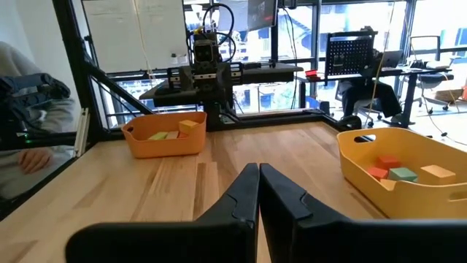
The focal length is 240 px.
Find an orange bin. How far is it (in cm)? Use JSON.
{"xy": [144, 125], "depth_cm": 67.2}
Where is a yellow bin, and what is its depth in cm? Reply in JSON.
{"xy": [407, 200], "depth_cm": 30.3}
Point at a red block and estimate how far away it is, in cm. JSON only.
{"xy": [388, 163], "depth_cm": 43.7}
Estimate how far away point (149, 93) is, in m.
1.143
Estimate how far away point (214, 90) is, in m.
0.709
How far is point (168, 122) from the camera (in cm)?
68.2
